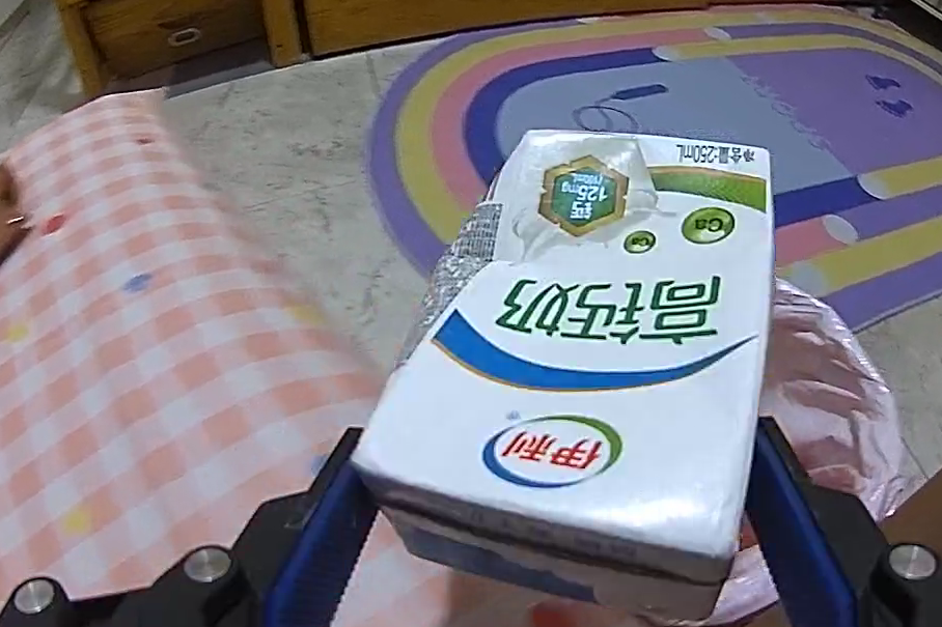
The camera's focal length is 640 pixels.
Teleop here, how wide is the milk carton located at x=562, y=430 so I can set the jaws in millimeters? 65 mm
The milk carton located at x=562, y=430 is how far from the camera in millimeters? 102 mm
